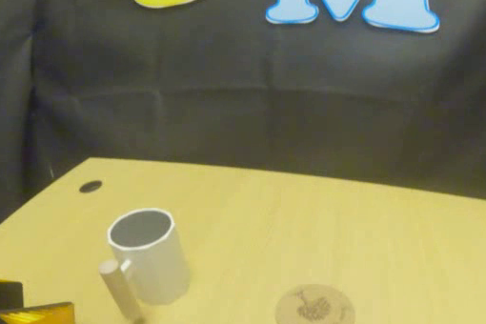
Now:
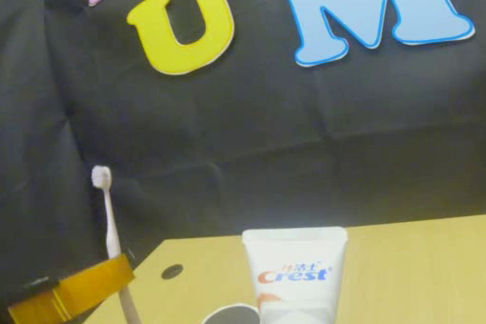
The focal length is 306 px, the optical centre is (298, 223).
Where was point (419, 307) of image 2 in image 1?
[316, 247]
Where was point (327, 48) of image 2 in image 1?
[298, 11]
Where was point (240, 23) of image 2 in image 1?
out of view
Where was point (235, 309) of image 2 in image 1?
[149, 212]
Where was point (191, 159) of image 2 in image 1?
[135, 87]
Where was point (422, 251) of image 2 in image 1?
[329, 203]
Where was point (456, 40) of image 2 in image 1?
[419, 31]
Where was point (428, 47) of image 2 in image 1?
[391, 31]
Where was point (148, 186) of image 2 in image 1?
[87, 105]
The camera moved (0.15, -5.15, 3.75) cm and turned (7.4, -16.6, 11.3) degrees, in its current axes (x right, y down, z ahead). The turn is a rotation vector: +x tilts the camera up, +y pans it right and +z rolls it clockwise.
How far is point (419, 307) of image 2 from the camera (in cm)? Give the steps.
In image 1: (316, 247)
Lens distortion: too large to triangulate
Depth ≈ 37.5 cm
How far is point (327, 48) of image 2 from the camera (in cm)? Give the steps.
In image 1: (298, 11)
Lens distortion: too large to triangulate
Depth ≈ 51.5 cm
